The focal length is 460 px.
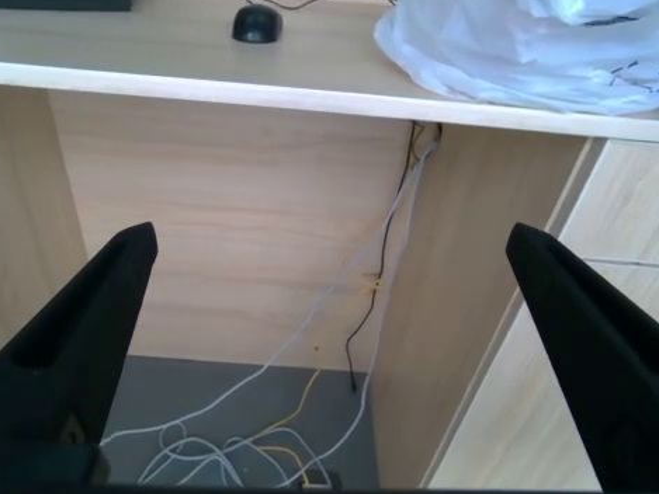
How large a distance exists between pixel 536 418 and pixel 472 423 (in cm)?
8.4

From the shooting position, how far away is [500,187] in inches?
22.13

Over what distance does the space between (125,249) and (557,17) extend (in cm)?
31.4

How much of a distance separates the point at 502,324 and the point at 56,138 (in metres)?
0.797

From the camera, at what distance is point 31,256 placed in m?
0.772

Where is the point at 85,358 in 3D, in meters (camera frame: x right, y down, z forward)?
(-0.045, 0.021, 0.081)

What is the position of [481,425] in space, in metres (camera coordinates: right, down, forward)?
(0.207, 0.248, 0.640)

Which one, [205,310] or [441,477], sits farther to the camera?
[205,310]

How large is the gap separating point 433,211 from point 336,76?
42.8 centimetres

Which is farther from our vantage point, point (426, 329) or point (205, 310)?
point (205, 310)

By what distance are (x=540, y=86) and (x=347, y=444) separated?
3.087 feet

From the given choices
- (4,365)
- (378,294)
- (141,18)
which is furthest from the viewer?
(378,294)

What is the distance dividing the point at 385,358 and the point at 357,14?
0.710 metres

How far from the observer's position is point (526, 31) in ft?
1.075

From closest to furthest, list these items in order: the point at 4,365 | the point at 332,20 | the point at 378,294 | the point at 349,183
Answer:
the point at 4,365, the point at 332,20, the point at 349,183, the point at 378,294

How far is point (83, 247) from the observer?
3.112 feet

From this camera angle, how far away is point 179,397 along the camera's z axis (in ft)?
3.675

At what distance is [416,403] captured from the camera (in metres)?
0.816

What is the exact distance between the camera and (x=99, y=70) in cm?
35.5

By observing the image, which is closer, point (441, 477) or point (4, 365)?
point (4, 365)

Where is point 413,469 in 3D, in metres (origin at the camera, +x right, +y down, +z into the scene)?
(0.144, 0.390, 0.800)

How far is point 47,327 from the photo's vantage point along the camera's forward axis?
0.275 feet

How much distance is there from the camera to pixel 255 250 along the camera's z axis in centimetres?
100.2
